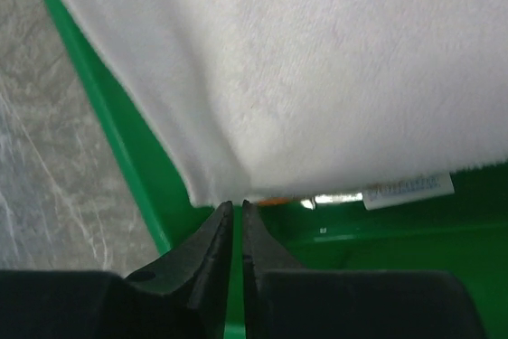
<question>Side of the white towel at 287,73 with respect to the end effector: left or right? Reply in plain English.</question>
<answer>For alignment with the white towel at 287,73, the direction of travel is right.</answer>
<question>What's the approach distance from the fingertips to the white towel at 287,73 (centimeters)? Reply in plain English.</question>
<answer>The along-axis distance from the fingertips to the white towel at 287,73 works out to 1.6 centimeters.</answer>
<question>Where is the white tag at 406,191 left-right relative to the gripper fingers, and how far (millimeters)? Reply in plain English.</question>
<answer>The side offset from the fingertips to the white tag at 406,191 works out to 68 millimeters right.</answer>
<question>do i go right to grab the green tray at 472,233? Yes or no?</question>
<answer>yes</answer>
